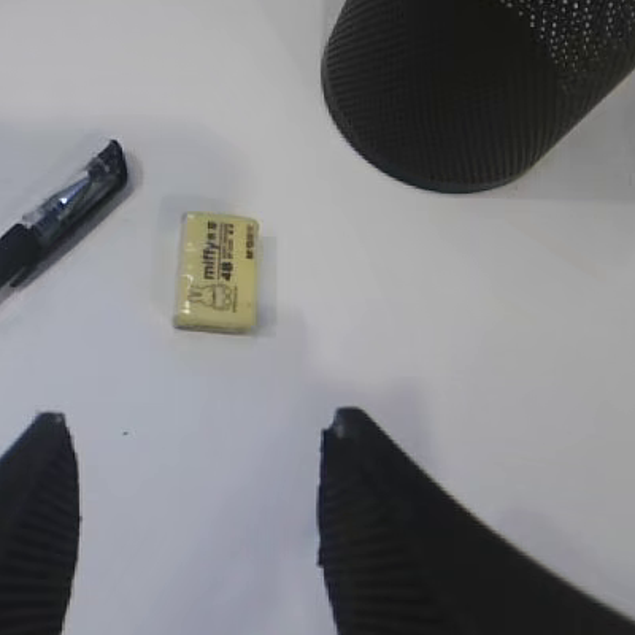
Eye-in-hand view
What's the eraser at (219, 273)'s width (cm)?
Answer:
Close to 2.2 centimeters.
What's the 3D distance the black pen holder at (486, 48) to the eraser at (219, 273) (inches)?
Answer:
It comes to 3.4 inches.
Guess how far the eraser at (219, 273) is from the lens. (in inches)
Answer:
Estimated at 8.4 inches.
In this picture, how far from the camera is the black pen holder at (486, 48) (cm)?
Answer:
About 18.8 centimeters.
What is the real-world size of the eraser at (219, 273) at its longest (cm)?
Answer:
It's about 3.4 centimeters long.
